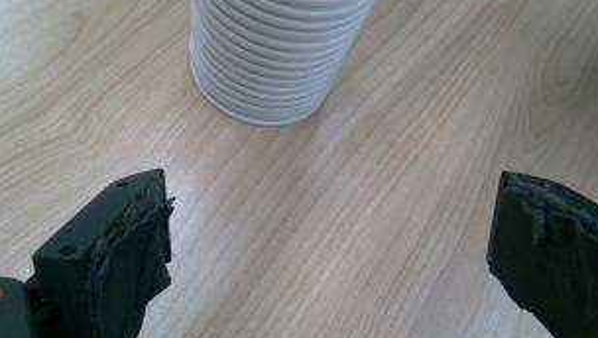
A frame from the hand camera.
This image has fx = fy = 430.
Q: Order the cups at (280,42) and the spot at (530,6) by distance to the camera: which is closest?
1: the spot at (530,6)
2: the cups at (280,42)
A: 2
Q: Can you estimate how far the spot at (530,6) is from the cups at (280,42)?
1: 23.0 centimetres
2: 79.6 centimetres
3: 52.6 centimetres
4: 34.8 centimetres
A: 1
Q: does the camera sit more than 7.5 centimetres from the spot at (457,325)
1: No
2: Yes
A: 2
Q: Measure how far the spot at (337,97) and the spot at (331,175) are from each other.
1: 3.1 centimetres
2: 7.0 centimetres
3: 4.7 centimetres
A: 3
